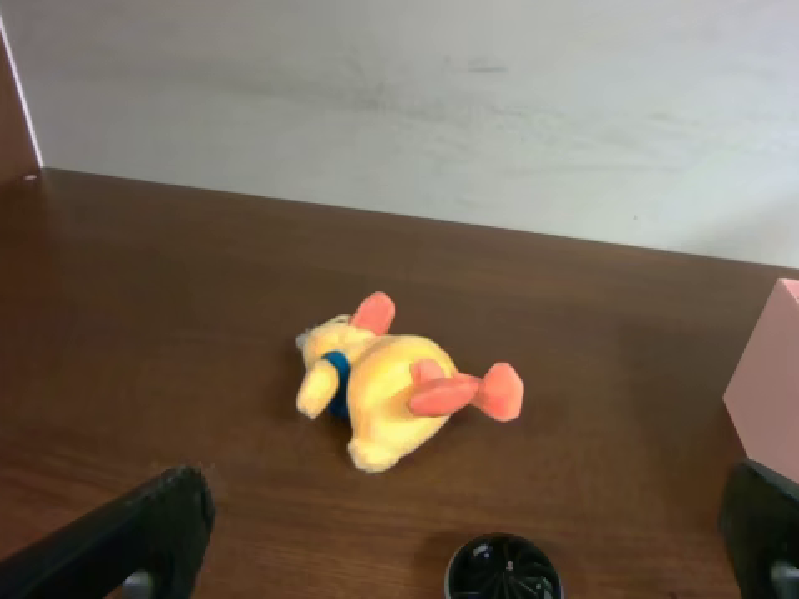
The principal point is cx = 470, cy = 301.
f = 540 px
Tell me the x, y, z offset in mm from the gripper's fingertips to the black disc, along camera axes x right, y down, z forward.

16, 86, 146

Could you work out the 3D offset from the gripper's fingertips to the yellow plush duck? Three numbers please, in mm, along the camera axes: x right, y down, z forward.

-46, 10, 204

